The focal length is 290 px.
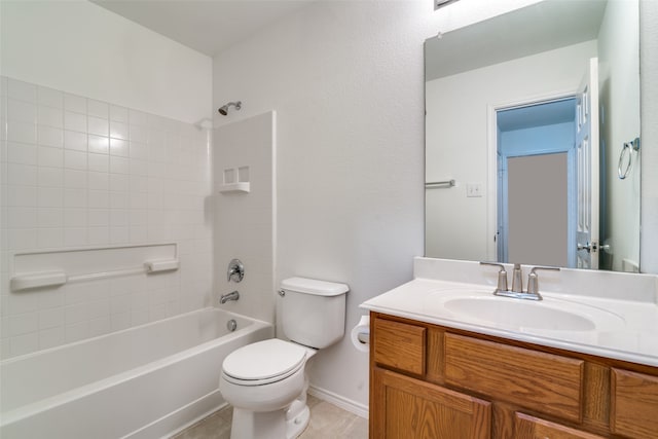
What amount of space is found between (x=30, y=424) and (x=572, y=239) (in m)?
2.24

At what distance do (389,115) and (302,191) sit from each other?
0.71 meters

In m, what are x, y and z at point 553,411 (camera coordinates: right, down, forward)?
(0.56, 0.48, 0.73)

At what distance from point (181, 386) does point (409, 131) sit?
182 cm

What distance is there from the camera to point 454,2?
1.36 metres

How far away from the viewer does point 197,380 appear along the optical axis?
1.64 meters

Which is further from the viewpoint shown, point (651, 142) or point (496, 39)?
point (496, 39)

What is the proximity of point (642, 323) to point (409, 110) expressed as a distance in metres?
1.18

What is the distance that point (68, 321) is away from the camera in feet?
5.68

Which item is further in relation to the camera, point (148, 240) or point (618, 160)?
point (148, 240)

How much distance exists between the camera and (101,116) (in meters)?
1.87

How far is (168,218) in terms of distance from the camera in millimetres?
2199

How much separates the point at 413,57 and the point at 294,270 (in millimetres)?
1422

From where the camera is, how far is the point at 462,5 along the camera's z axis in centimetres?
136

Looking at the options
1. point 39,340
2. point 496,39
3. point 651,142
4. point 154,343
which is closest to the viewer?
point 651,142

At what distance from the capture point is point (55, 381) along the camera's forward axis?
1611mm

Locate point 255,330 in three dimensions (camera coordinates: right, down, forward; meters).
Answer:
(-0.49, 0.74, 1.95)

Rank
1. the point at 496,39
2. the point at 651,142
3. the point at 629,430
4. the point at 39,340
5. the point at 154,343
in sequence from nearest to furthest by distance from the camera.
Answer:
the point at 629,430 < the point at 651,142 < the point at 496,39 < the point at 39,340 < the point at 154,343

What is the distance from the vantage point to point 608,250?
108 cm

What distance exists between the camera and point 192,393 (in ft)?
5.32

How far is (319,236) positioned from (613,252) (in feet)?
4.40

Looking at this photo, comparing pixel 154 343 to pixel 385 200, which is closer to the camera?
pixel 385 200

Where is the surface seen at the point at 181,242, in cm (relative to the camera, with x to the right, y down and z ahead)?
(-115, 18, 227)
